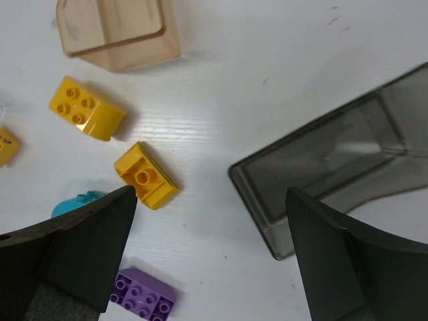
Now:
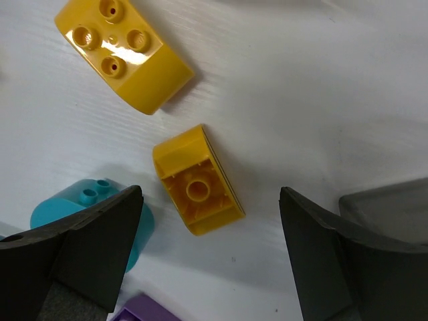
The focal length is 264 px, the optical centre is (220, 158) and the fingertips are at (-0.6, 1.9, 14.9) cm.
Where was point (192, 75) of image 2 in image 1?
[123, 114]
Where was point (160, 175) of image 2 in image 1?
[119, 174]
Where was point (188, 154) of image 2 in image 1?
[132, 158]
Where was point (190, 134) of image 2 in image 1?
[133, 147]
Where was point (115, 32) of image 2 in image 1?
[76, 102]
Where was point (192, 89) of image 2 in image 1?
[130, 123]
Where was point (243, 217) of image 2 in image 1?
[180, 190]
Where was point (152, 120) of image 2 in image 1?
[112, 147]
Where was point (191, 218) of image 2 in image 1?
[143, 196]
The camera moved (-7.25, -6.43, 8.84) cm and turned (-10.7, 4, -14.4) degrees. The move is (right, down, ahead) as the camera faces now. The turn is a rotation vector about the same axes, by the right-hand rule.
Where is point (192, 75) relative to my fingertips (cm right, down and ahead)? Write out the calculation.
Match in image 1: (123, 114)
Lens distortion: small
With the camera's turn undone = (123, 114) rotated by (10.7, -4, 14.4) degrees = (117, 32)
Disparity in x = 117 - 192 = -75 px
Pixels from centre = 117 - 220 = -103 px
Depth = (focal length · move right - pixels from centre · move ahead) / disparity = (264 · (-7.25) - (-103) · 8.84) / (-75) = (-1914 - (-910.52)) / (-75) = -1003.48 / (-75) = 13.4 cm
Right of the camera = (x - centre x) · depth / focal length = (192 - 220) · 13.4 / 264 = -1.4 cm
Down from the camera = (y - centre y) · depth / focal length = (75 - 158) · 13.4 / 264 = -4.2 cm
Offset = (right, down, depth) - fingertips = (-1.4, -4.2, 13.4) - (-0.6, 1.9, 14.9) = (-0.8, -6.1, -1.5) cm
Would the fingertips close on that exact spot? no
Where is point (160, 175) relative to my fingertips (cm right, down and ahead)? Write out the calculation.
Match in image 1: (119, 174)
Lens distortion: small
With the camera's turn undone = (119, 174) rotated by (10.7, -4, 14.4) degrees = (101, 95)
Disparity in y = 95 - 175 = -80 px
Pixels from centre = 95 - 158 = -63 px
Depth = (focal length · move down - pixels from centre · move ahead) / disparity = (264 · (-6.43) - (-63) · 8.84) / (-80) = (-1697.52 - (-556.92)) / (-80) = -1140.6 / (-80) = 14.3 cm
Right of the camera = (x - centre x) · depth / focal length = (160 - 220) · 14.3 / 264 = -3.2 cm
Down from the camera = (y - centre y) · depth / focal length = (175 - 158) · 14.3 / 264 = 0.9 cm
Offset = (right, down, depth) - fingertips = (-3.2, 0.9, 14.3) - (-0.6, 1.9, 14.9) = (-2.6, -1.0, -0.6) cm
Would the fingertips close on that exact spot? maybe
